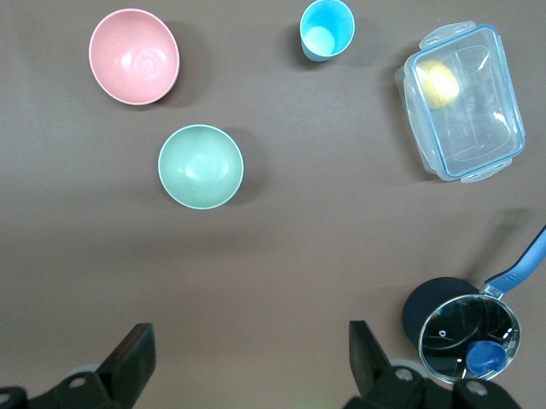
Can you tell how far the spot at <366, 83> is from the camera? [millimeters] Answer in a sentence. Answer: From the lens, the spot at <366, 83> is about 565 mm away.
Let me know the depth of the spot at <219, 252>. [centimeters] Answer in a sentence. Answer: Seen from the camera, the spot at <219, 252> lies at a depth of 62.0 cm.
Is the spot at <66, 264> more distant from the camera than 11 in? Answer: Yep.
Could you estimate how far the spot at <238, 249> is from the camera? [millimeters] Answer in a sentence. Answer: The estimated depth of the spot at <238, 249> from the camera is 622 mm.
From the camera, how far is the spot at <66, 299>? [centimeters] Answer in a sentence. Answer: Along the camera's viewing axis, the spot at <66, 299> is 62.5 cm out.
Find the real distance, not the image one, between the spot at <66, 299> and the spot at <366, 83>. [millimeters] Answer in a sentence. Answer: As the crow flies, the spot at <66, 299> to the spot at <366, 83> is 682 mm.
